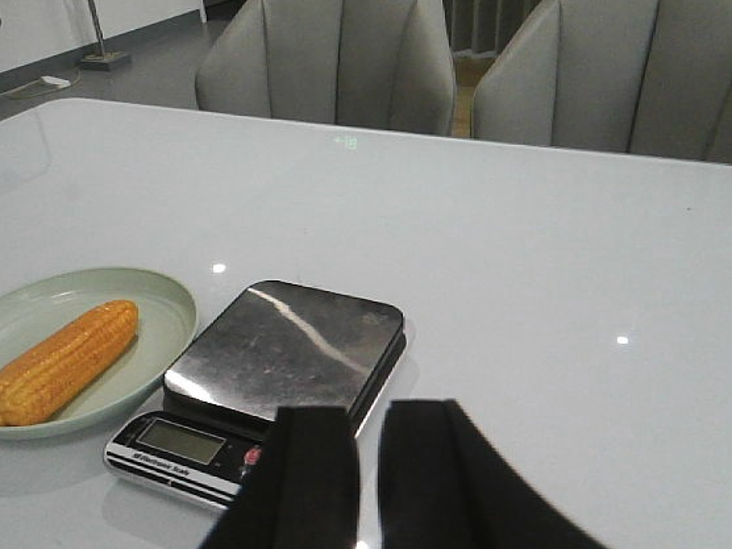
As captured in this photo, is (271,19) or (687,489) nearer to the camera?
(687,489)

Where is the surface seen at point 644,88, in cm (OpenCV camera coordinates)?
(45.5, -30.3, 107.8)

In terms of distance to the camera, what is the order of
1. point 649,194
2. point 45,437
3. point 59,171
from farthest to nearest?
point 59,171, point 649,194, point 45,437

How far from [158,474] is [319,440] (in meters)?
0.33

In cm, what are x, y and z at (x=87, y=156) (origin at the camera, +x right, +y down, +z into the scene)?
(-38.4, -16.3, 89.2)

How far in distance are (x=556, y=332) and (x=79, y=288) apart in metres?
0.41

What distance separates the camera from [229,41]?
120.7cm

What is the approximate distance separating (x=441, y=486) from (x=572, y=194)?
69.6 centimetres

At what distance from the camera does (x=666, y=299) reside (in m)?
0.56

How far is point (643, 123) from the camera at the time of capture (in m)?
1.09

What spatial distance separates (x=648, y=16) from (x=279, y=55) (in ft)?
2.11

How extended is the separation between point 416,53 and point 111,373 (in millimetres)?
828

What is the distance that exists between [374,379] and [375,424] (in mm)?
35

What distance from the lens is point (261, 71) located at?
4.088 ft

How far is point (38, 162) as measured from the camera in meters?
0.88

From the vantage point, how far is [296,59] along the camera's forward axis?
4.088ft

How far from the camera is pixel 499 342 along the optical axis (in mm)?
522

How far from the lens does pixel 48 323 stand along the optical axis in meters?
0.55

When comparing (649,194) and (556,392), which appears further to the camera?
(649,194)

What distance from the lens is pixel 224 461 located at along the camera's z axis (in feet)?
1.29

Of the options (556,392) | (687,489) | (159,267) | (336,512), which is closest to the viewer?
(336,512)

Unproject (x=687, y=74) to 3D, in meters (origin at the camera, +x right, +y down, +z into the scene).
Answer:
(0.500, -0.311, 1.028)

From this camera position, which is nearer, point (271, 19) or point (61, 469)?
point (61, 469)
